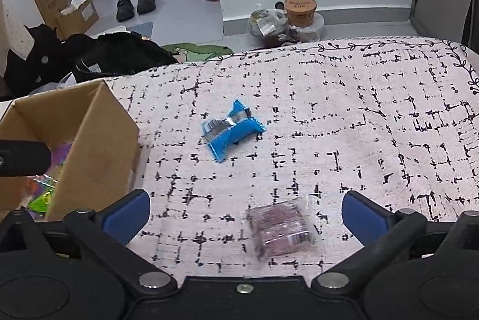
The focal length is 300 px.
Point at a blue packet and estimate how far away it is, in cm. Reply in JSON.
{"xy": [231, 130], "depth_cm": 29.8}
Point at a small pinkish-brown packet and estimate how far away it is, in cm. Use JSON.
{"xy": [281, 229], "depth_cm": 21.7}
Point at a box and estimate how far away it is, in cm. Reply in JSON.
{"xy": [93, 144], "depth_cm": 23.9}
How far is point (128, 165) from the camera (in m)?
0.284
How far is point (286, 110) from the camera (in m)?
0.335
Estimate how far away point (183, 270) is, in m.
0.227
